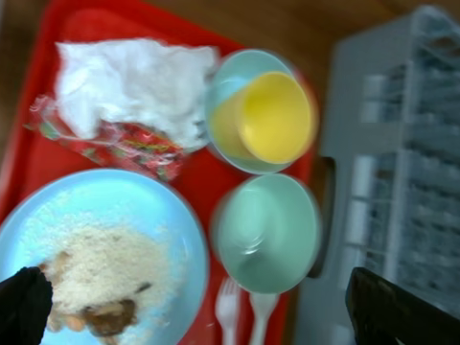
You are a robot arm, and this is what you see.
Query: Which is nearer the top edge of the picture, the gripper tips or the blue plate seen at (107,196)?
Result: the blue plate seen at (107,196)
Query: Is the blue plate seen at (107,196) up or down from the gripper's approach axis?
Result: down
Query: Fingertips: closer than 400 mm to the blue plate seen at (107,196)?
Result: yes
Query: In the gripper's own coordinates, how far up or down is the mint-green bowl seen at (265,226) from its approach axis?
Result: down 138 mm
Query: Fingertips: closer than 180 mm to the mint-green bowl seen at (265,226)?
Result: no
